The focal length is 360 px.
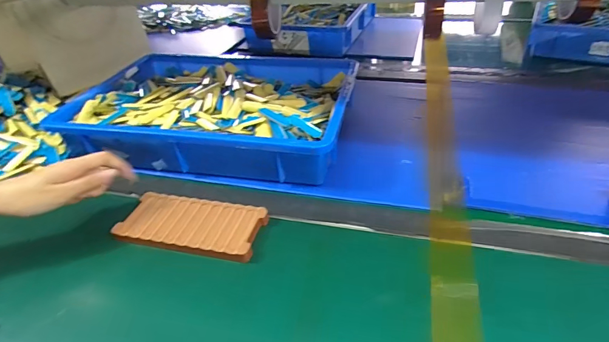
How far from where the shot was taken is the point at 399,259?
38.1 cm

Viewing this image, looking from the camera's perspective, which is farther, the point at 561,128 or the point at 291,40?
the point at 291,40

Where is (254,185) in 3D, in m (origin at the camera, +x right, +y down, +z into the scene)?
(-0.069, 0.020, 0.518)

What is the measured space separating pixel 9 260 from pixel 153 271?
0.219 m

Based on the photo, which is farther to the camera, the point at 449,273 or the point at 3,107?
the point at 3,107

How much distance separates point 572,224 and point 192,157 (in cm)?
50.1

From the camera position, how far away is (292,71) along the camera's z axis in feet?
2.245

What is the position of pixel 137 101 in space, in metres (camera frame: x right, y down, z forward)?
(-0.282, -0.118, 0.633)

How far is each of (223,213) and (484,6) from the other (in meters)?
0.531

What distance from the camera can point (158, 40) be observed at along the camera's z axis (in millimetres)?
1165

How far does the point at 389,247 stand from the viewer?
0.394 meters

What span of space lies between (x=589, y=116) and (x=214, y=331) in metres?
0.777

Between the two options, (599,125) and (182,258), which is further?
(599,125)

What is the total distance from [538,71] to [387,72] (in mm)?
421

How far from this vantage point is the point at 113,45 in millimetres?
862

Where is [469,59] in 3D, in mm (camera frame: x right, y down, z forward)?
(404, -273, 870)

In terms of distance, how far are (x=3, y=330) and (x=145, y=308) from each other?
0.466 feet

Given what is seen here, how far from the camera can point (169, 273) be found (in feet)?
1.359

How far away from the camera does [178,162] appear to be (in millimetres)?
541

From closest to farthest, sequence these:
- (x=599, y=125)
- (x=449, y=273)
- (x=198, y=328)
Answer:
(x=449, y=273) → (x=198, y=328) → (x=599, y=125)

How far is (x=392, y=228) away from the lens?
1.417 feet

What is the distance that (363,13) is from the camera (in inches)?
40.21

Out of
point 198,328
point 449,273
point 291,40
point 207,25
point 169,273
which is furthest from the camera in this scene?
point 207,25
